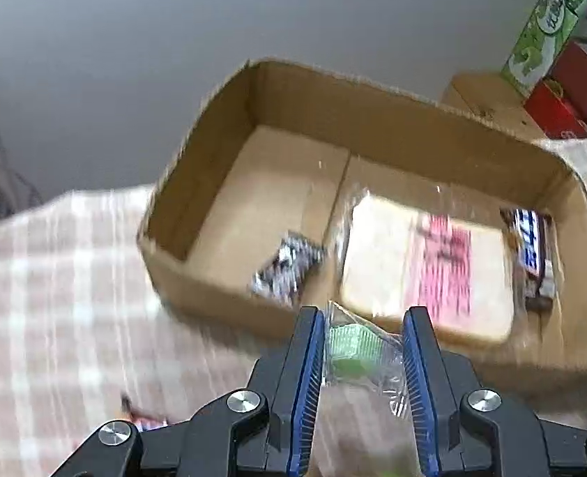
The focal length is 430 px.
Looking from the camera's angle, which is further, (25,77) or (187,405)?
(25,77)

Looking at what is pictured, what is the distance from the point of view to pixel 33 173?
28.61 inches

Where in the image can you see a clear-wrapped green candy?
[355, 349]

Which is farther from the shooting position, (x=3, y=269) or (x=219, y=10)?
(x=219, y=10)

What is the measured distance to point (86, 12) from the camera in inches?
20.27

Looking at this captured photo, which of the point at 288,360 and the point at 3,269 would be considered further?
the point at 3,269

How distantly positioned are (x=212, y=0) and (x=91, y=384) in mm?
559

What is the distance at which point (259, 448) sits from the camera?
73mm

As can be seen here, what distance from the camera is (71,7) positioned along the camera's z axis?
499 millimetres

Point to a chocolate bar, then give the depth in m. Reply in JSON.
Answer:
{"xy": [532, 247], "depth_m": 0.260}

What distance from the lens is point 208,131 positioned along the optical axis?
10.00 inches

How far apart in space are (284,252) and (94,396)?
0.141 m

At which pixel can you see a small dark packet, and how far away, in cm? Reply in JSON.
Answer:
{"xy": [288, 266], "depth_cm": 24.8}

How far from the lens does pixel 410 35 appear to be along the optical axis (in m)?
0.716

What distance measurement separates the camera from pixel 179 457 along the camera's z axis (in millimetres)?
72

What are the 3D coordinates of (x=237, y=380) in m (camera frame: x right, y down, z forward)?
(-0.033, 0.078, 0.226)

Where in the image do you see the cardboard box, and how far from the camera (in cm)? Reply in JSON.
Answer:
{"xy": [205, 192], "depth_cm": 26.9}

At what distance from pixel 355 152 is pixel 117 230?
182mm

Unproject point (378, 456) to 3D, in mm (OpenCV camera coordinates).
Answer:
(42, 119, 209)

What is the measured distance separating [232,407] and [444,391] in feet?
0.143

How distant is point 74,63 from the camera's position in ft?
1.899

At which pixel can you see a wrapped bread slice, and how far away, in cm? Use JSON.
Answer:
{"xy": [428, 276], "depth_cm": 22.4}
